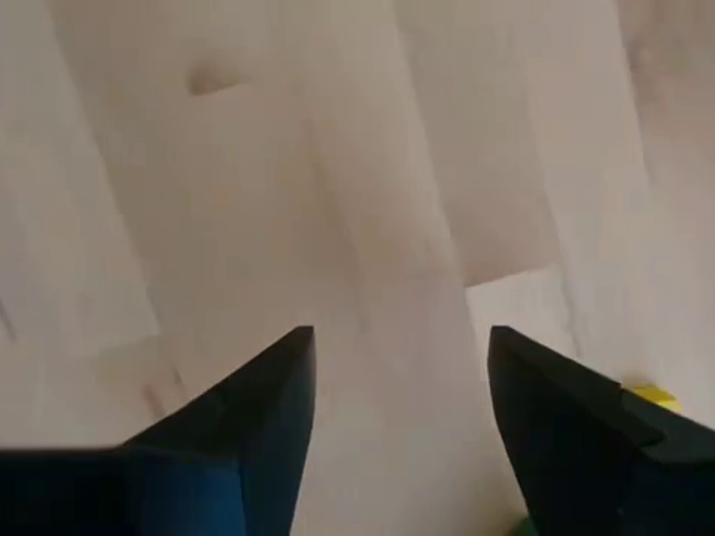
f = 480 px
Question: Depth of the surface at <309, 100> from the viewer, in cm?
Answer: 21 centimeters

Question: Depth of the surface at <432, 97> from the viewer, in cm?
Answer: 21 centimeters

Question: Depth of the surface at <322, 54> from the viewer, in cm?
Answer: 20 centimeters

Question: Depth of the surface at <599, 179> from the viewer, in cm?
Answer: 21 centimeters

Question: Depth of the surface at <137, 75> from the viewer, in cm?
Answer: 21 centimeters

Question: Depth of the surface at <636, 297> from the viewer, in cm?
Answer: 22 centimeters

